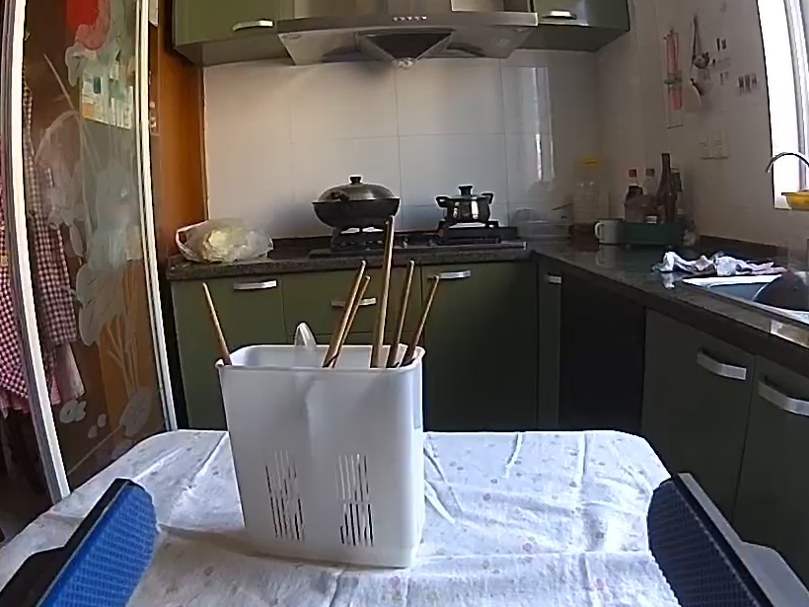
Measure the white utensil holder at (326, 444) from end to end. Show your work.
Real span ≈ 16.3 cm
Edge pixels: (319, 558), (320, 348)
Span in pixels = √((320 - 319)² + (558 - 348)²) = 210 px
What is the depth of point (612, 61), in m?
2.322
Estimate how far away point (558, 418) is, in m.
1.883
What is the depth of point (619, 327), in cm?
132.4
